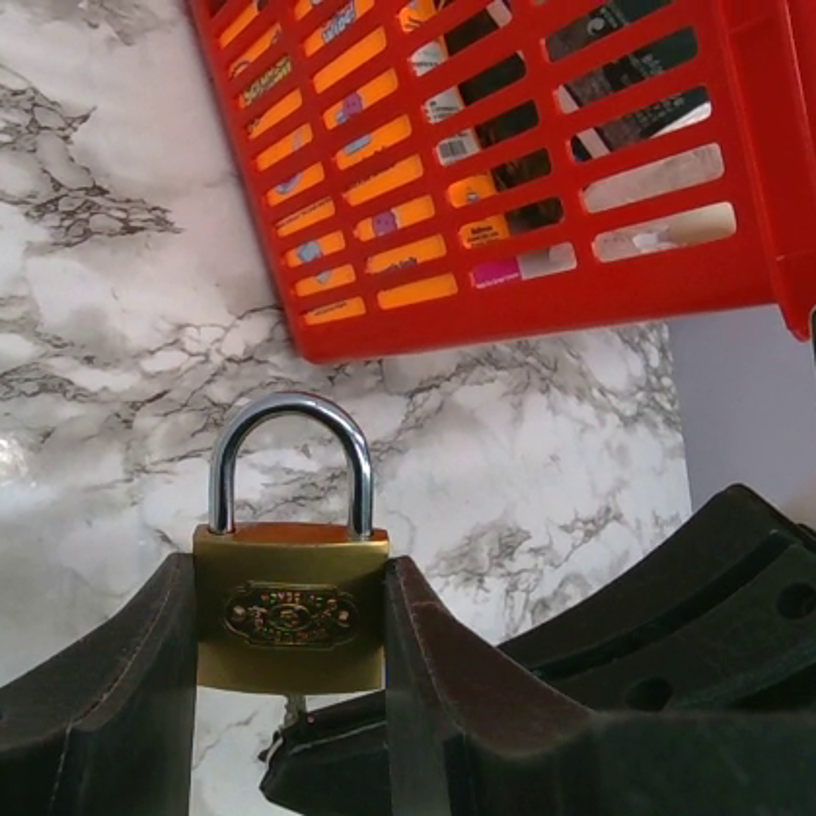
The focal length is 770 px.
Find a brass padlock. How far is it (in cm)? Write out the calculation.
Position in the image: (291, 593)
Edges: (291, 394), (291, 694)
Size in pixels = 694 − 394 = 300 px
True size ≈ 5.8 cm
Depth = focal length × true size ÷ size in pixels = 770 × 5.8 ÷ 300 = 14.9 cm
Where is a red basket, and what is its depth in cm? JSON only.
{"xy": [421, 228], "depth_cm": 28.7}
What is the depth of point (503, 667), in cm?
9.0
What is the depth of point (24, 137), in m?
0.289
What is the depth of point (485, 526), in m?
0.479
